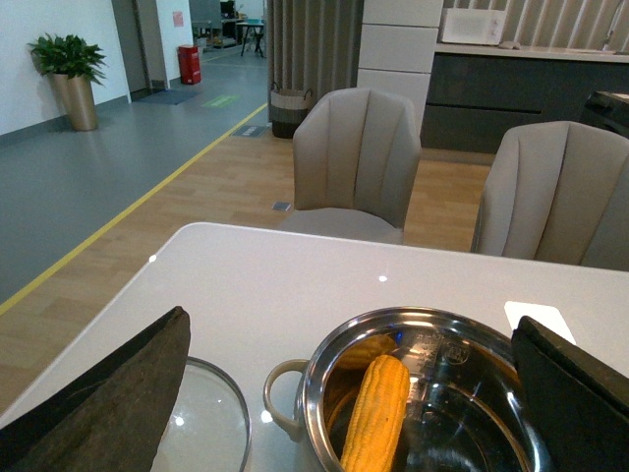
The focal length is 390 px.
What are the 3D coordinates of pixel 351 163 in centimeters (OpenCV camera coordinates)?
(14.9, -30.9, 155.7)

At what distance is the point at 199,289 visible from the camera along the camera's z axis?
0.686m

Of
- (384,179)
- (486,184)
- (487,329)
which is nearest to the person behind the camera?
(487,329)

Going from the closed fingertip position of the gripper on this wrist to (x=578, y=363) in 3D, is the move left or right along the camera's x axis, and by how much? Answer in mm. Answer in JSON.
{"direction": "right", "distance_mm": 45}

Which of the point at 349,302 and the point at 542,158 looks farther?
the point at 542,158

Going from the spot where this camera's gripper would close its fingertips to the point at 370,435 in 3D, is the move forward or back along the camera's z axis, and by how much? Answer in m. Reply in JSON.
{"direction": "forward", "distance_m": 0.239}

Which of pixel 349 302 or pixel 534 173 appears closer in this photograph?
pixel 349 302

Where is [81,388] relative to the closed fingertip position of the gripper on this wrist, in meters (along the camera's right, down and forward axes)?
(-0.050, 0.005, -0.033)

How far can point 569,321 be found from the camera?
2.107ft

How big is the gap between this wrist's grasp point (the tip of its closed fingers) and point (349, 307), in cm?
56.4

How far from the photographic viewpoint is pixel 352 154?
1.540m

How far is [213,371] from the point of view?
505 mm

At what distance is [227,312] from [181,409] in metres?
0.186

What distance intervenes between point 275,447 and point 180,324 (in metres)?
0.404

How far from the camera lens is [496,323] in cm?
63.4

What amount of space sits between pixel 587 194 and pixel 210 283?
1073 mm

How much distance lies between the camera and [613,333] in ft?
2.036

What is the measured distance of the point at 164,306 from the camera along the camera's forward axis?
64.5cm

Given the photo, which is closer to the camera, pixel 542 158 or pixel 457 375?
pixel 457 375

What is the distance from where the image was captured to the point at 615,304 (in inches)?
26.83

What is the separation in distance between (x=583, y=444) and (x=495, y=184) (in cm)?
112.0

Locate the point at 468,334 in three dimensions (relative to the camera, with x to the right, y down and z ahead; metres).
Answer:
(0.161, 0.097, 0.408)

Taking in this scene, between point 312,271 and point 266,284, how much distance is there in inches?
3.55

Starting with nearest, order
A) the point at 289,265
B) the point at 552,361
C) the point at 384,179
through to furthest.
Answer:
the point at 552,361
the point at 289,265
the point at 384,179

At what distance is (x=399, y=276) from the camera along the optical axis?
732mm

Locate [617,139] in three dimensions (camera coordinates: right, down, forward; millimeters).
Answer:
(845, -285, 1081)

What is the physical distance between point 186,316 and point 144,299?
0.621m
